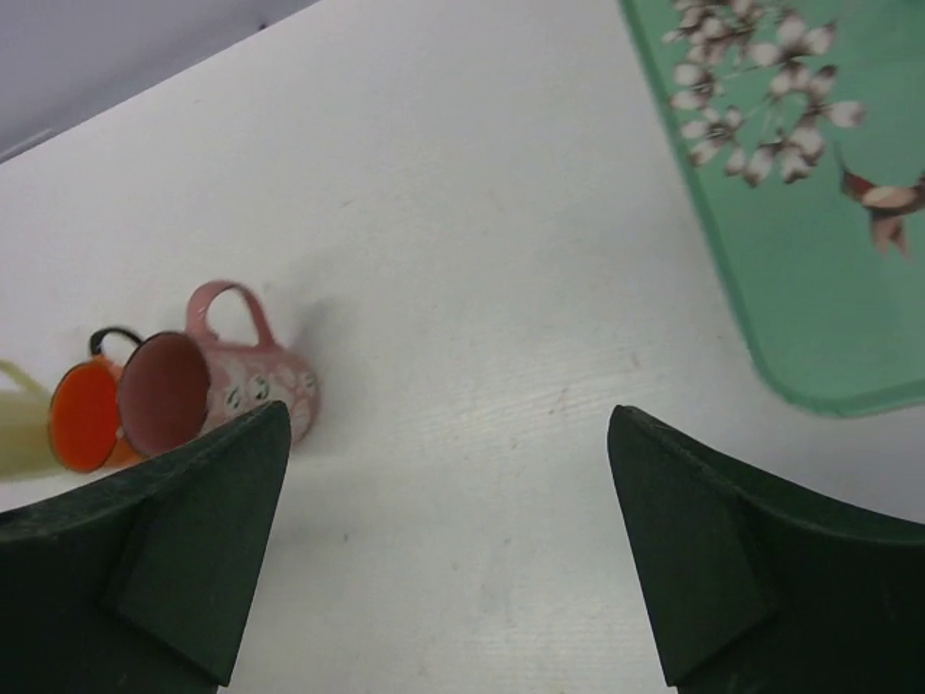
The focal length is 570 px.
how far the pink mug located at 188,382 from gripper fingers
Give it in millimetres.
About 345 millimetres.

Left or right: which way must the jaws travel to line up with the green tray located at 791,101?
Right.

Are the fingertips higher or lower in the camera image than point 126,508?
Higher.

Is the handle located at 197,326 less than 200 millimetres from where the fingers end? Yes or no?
No.

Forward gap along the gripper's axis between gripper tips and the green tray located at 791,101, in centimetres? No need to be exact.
About 27 centimetres.

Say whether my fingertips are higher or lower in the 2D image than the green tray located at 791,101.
Lower.

